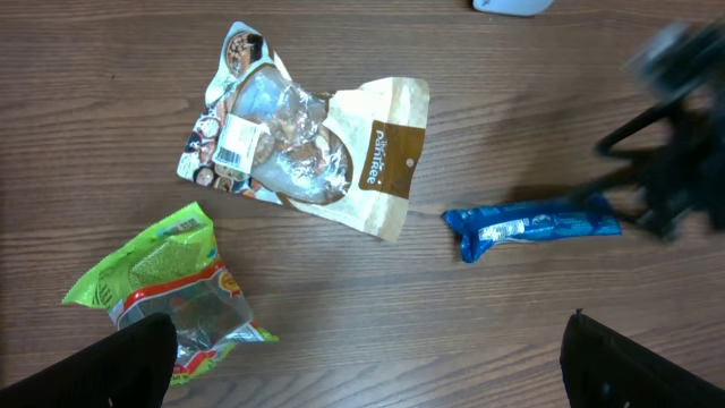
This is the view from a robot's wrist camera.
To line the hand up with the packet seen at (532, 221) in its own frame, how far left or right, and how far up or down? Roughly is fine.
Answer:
right 17 cm; down 11 cm
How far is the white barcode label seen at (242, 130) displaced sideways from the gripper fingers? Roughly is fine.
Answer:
left 11 cm
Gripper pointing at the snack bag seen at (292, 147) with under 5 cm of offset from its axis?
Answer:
no
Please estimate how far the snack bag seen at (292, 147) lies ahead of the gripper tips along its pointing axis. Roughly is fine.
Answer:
27 cm
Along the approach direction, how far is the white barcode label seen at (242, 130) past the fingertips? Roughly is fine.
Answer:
26 cm
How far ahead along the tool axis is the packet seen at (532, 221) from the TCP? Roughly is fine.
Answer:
26 cm
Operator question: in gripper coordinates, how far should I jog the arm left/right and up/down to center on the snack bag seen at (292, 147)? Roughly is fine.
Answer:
left 7 cm; down 3 cm
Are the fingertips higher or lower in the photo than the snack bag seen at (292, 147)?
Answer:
lower
